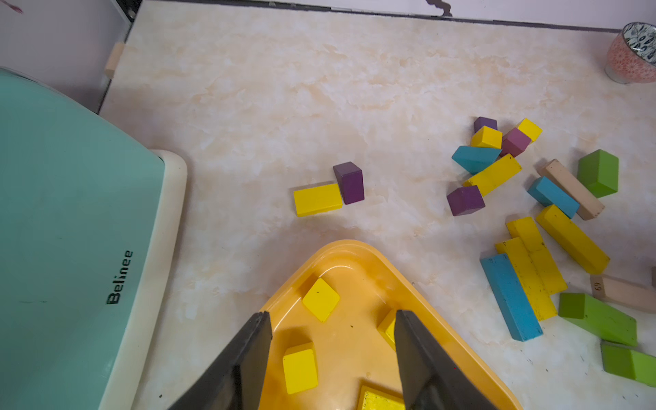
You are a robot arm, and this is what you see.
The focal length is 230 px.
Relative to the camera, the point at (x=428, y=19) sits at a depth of 467 mm.
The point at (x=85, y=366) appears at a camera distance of 179 mm.
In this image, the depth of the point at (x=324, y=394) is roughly 236 mm.
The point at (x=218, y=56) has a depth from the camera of 382 mm.
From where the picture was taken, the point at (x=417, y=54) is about 428 mm away.
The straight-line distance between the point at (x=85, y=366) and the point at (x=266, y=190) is 213 mm.
